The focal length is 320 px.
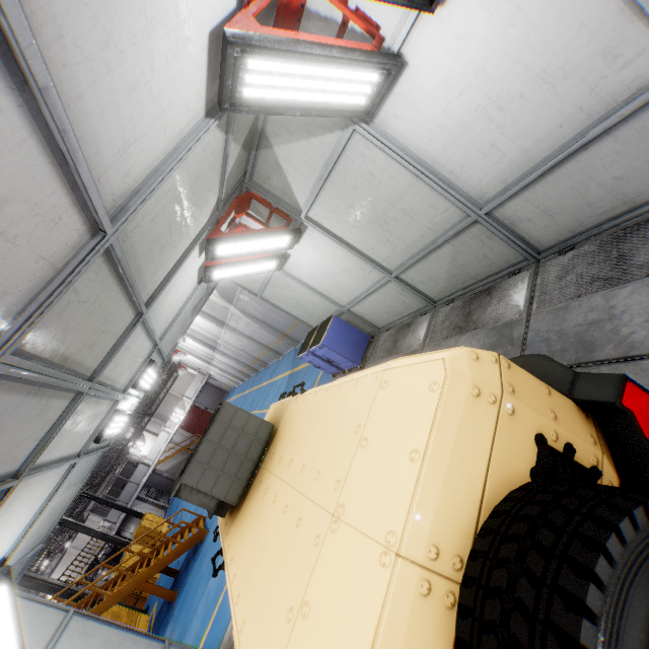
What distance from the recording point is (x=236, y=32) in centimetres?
231

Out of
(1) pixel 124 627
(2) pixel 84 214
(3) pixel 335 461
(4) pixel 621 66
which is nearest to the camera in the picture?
(3) pixel 335 461

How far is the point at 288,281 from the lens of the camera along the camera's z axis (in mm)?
7621

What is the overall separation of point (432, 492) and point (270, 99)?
324 centimetres

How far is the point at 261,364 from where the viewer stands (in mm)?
24562

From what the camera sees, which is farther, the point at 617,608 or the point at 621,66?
the point at 621,66

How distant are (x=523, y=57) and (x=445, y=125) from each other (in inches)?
31.4

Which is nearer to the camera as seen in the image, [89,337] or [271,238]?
[89,337]

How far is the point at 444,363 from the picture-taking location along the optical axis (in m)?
1.43

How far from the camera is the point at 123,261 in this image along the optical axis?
279 cm

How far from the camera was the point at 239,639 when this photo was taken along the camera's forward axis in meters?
1.59

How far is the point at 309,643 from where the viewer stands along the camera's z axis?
117cm

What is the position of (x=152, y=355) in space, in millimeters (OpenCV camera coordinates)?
(-3149, 567, 5945)

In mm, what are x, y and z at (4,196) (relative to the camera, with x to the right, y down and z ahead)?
(-1458, -584, 1479)

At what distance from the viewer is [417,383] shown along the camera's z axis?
4.87ft

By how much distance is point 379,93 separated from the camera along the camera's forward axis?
320 centimetres

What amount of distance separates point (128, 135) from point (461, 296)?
16.3 ft

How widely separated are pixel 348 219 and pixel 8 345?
4.26m

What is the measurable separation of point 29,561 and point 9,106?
27.0 feet

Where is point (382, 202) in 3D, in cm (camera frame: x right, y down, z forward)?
(81, -171, 454)

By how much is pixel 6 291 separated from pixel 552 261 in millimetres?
5162

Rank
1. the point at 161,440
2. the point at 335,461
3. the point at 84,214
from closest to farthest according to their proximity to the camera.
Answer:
the point at 335,461 < the point at 84,214 < the point at 161,440

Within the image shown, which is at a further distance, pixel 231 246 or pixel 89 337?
pixel 231 246
